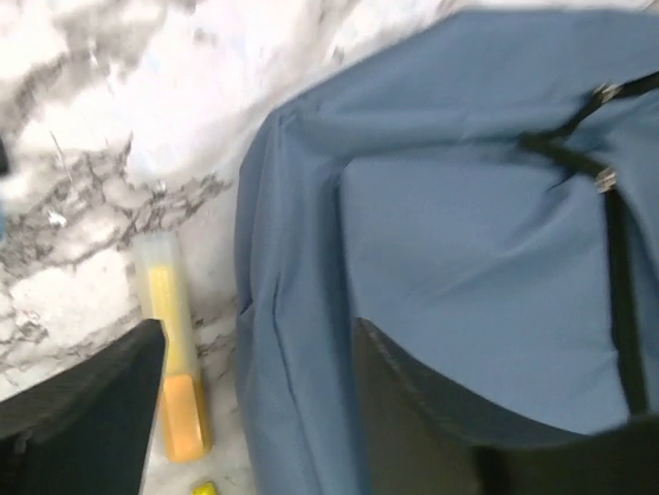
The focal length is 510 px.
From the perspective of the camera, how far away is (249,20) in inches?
11.58

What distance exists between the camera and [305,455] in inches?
8.80

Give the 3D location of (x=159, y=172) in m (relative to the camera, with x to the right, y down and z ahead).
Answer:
(-0.092, -0.040, 0.269)

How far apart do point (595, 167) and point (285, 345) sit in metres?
0.188

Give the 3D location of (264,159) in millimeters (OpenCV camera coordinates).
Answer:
(-32, -42, 246)

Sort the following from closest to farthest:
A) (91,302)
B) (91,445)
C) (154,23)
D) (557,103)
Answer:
(91,445) < (91,302) < (154,23) < (557,103)

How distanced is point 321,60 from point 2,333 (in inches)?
9.01

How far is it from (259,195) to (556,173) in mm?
161

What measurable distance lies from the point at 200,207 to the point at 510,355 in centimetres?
17.8

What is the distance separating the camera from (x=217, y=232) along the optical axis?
277 mm

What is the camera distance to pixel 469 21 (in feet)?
0.939

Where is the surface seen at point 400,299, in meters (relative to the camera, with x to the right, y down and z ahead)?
(0.032, 0.024, 0.241)

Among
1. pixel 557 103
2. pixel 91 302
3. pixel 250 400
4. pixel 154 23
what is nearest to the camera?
pixel 250 400

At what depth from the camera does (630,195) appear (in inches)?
11.64

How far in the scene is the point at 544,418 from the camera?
268 millimetres

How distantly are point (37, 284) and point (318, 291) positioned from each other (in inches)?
5.57

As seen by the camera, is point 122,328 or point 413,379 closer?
point 413,379

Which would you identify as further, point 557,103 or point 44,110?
point 557,103

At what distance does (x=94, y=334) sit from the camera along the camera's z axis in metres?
0.251

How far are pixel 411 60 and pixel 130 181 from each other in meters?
0.159

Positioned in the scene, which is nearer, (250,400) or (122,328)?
(250,400)

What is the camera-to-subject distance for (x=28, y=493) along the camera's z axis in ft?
0.203

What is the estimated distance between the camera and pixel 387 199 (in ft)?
0.793
